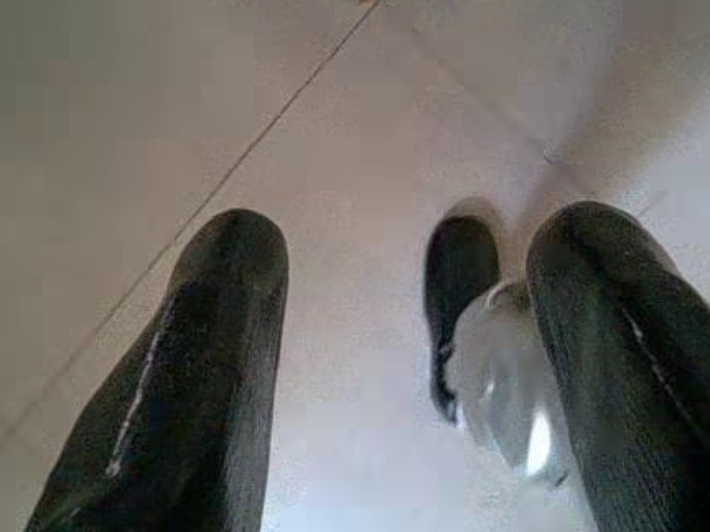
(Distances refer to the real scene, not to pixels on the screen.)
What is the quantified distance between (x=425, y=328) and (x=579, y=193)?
0.614ft

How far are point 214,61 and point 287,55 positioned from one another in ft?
0.219

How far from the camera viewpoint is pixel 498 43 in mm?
588

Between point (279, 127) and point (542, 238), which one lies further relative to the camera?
point (279, 127)

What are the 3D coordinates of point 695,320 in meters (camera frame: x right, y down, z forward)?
(0.035, 0.006, 0.070)

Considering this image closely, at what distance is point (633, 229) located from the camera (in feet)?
0.291

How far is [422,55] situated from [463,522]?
44.1cm

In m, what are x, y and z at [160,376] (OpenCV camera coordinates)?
(-0.018, 0.010, 0.064)

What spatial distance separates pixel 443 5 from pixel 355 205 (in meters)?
0.197

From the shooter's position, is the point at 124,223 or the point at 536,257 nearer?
the point at 536,257

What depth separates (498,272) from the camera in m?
0.606

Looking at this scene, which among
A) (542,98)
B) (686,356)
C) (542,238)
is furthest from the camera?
(542,98)

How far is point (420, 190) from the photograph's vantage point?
615mm

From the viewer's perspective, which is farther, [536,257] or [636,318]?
[536,257]

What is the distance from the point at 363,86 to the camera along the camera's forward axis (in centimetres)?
60.3

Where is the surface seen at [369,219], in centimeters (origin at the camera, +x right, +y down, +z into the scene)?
(1.4, -4.3, 62.2)

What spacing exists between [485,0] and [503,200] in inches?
7.08

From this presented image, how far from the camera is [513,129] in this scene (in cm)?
60.0

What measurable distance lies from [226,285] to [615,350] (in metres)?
0.044

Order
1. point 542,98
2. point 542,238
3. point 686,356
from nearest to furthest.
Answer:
point 686,356 → point 542,238 → point 542,98

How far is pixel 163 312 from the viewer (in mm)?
73

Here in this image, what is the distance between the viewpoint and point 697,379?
2.48 inches

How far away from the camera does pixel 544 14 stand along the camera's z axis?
581 mm
